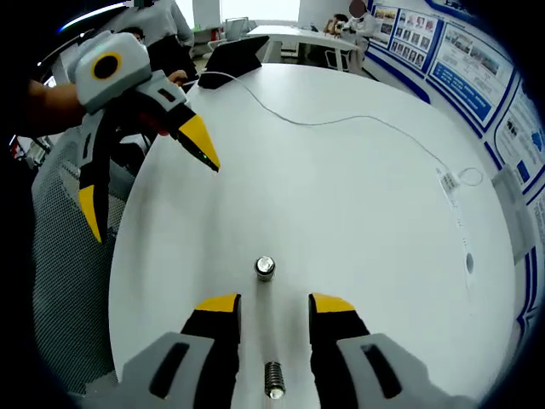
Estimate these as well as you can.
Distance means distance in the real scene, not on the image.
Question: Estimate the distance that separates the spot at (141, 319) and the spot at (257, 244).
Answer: Somewhere around 6.8 inches.

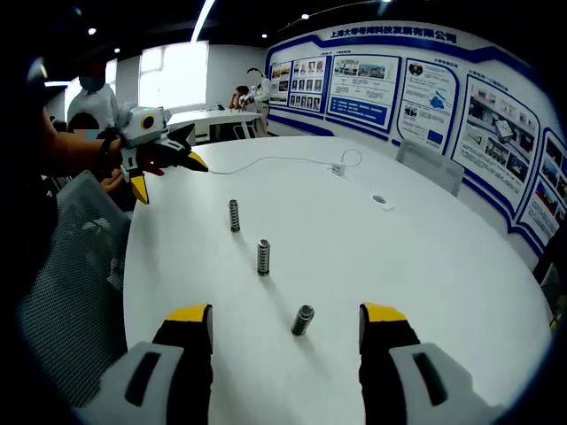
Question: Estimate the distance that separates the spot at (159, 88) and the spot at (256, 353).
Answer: Somewhere around 188.4 inches.

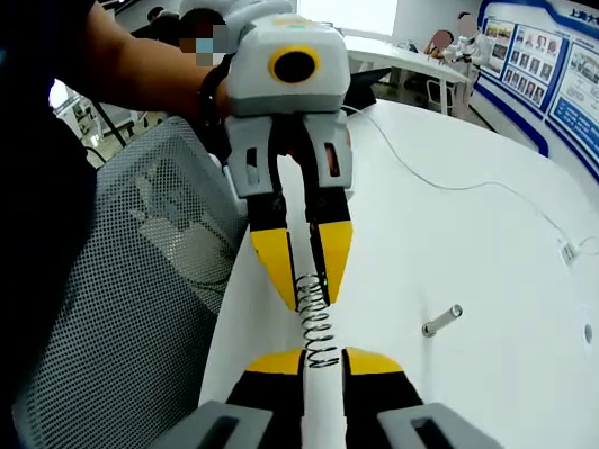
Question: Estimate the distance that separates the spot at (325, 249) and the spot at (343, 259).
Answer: Somewhere around 0.5 inches.

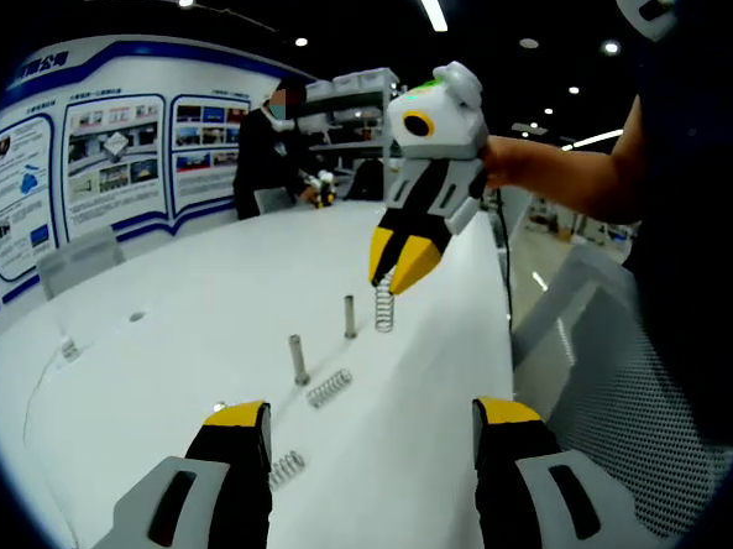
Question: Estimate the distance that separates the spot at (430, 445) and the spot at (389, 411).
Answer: Somewhere around 2.2 inches.

